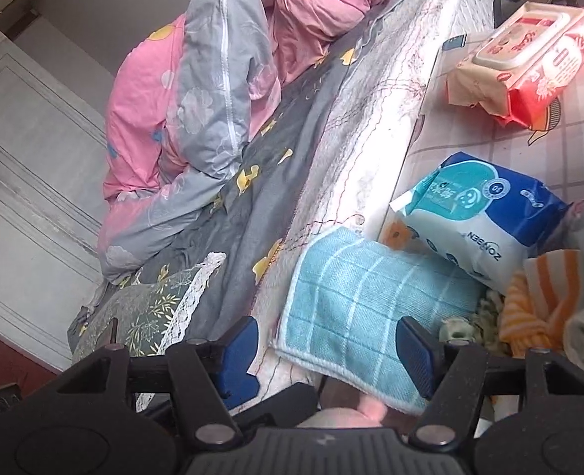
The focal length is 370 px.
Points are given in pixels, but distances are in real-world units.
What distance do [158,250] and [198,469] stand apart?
981 millimetres

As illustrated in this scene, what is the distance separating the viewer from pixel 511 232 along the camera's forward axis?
21.2 centimetres

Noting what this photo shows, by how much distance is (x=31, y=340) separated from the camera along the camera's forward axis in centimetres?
200.1

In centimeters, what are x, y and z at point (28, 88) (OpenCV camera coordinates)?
(-195.8, -107.0, 208.9)

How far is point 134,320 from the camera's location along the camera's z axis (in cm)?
54.5

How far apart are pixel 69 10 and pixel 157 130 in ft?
9.01

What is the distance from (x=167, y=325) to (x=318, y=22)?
793 mm

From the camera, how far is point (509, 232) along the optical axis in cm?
21.3

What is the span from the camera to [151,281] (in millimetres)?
876

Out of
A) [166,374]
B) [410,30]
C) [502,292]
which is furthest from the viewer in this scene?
[410,30]

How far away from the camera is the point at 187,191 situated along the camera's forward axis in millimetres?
893

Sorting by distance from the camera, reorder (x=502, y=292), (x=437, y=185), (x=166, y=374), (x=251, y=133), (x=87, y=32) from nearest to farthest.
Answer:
(x=166, y=374), (x=502, y=292), (x=437, y=185), (x=251, y=133), (x=87, y=32)

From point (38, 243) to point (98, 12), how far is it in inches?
76.24

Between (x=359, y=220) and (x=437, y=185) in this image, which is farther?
(x=359, y=220)

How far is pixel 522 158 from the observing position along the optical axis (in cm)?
29.1

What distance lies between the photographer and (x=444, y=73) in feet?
1.47

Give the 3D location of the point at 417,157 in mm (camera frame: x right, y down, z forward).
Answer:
(139, -90, 396)

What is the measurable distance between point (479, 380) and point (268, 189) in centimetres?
49.2

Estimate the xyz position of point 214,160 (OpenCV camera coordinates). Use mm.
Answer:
(-179, -176, 837)

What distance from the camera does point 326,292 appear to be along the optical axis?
27.4cm

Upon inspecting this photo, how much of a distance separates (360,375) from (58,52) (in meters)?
3.85

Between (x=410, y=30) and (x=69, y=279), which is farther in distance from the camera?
(x=69, y=279)

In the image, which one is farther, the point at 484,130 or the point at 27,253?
the point at 27,253
